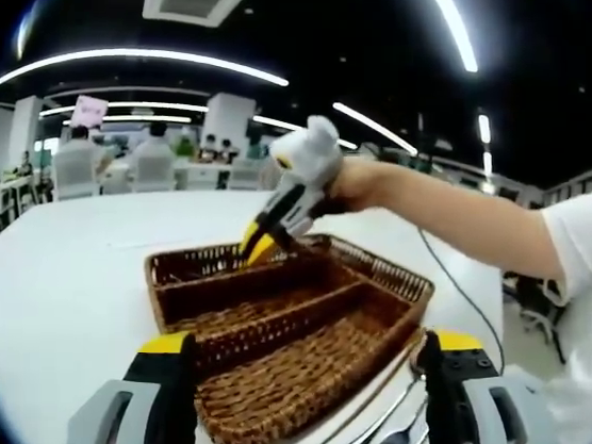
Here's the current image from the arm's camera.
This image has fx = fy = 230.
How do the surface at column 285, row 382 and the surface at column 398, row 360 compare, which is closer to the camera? That would be the surface at column 285, row 382.
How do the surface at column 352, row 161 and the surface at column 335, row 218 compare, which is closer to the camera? That would be the surface at column 352, row 161.
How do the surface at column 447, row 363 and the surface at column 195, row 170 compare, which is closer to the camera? That would be the surface at column 447, row 363.
